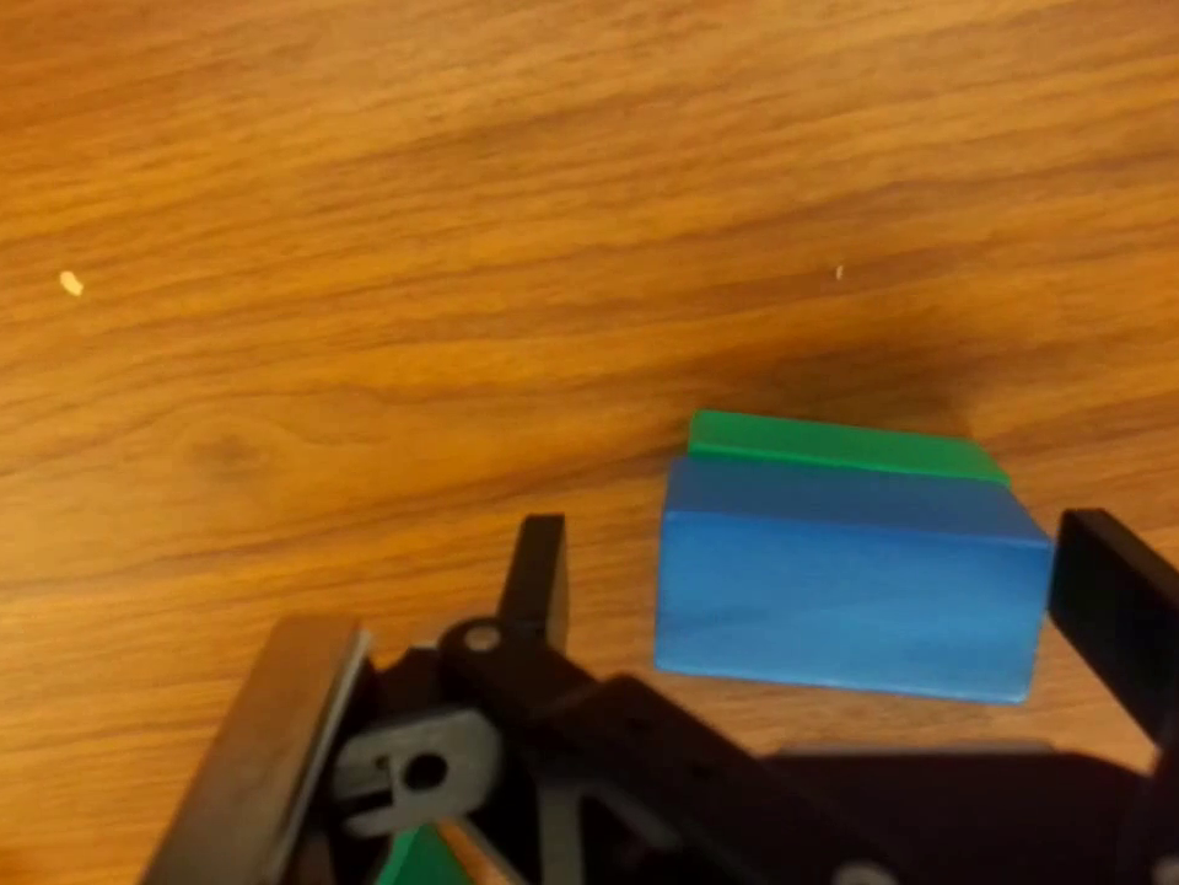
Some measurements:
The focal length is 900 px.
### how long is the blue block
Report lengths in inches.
2.5

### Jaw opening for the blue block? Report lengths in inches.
1.6

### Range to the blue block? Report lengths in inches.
6.0

